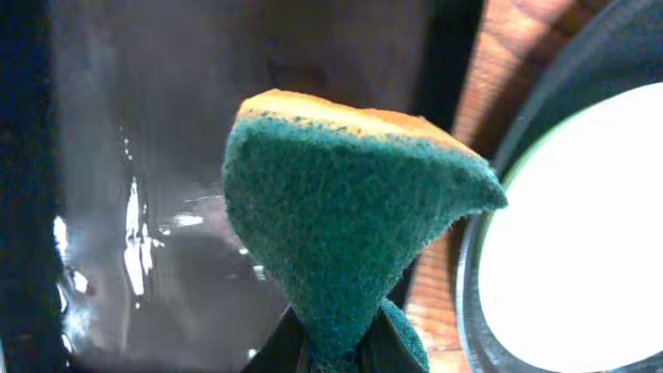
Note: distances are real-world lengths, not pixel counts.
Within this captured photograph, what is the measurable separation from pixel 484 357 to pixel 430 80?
0.618ft

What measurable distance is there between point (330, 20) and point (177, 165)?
0.349ft

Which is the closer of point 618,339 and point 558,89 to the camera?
point 558,89

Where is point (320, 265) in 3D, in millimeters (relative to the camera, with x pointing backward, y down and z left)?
(-68, 16, 3)

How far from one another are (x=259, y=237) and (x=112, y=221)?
0.494 ft

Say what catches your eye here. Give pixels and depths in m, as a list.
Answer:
- sponge (342, 249): 0.066 m

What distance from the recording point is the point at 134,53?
6.14 inches

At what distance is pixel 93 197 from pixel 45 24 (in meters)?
0.082

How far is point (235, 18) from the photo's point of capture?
0.514 ft

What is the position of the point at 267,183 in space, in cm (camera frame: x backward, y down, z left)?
(-6.5, -0.1, 1.3)

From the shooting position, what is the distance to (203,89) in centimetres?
16.5

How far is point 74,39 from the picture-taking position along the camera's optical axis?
0.496 ft

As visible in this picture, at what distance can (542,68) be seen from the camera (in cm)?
18.4

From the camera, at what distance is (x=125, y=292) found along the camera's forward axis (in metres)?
0.193

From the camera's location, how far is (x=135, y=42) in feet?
0.508

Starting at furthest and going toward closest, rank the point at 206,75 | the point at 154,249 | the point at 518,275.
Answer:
1. the point at 518,275
2. the point at 154,249
3. the point at 206,75

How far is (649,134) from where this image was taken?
0.193 metres
